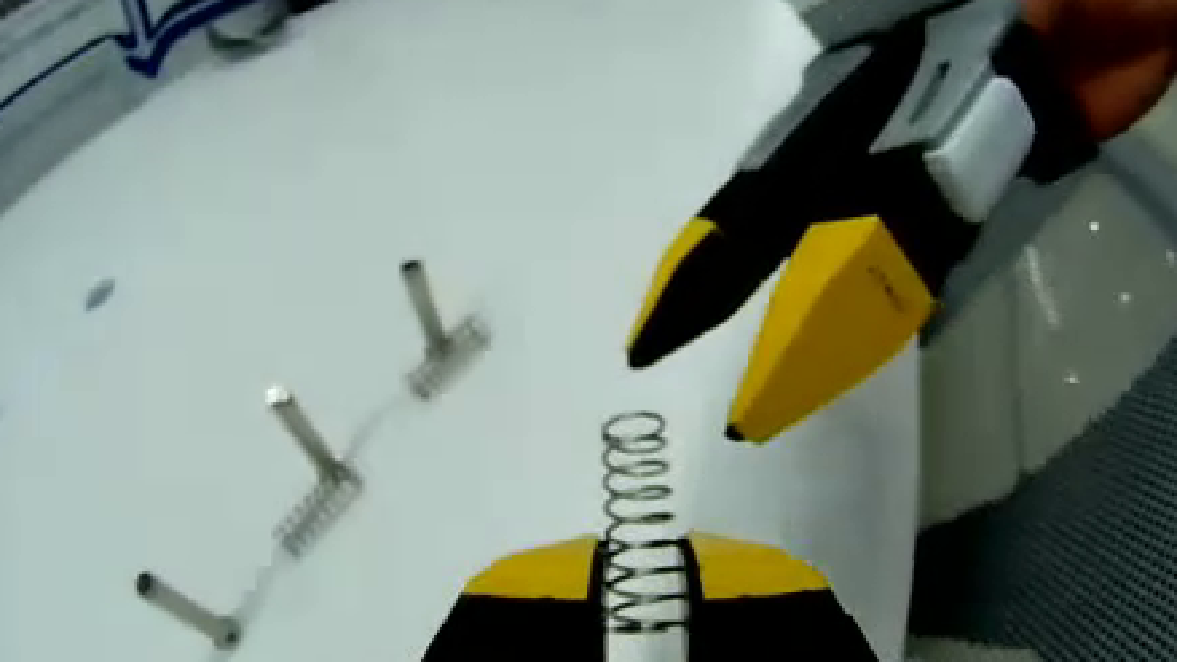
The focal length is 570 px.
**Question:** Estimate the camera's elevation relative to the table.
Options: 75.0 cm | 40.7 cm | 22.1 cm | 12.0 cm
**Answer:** 22.1 cm

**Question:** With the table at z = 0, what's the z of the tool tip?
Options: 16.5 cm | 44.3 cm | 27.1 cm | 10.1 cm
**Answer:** 10.1 cm

